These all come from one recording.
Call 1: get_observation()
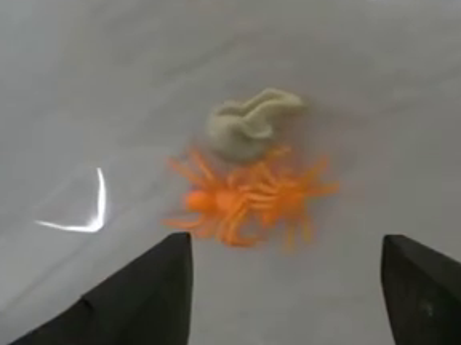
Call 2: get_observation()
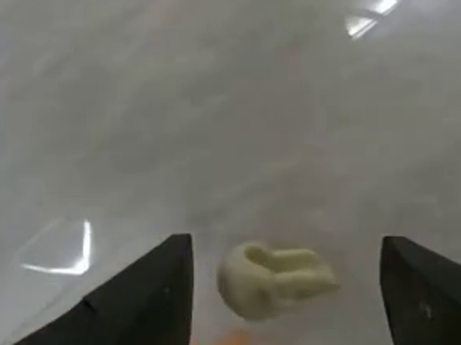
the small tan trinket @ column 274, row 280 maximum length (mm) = 24
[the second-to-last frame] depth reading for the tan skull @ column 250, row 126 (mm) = 139
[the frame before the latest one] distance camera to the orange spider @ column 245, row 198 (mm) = 147
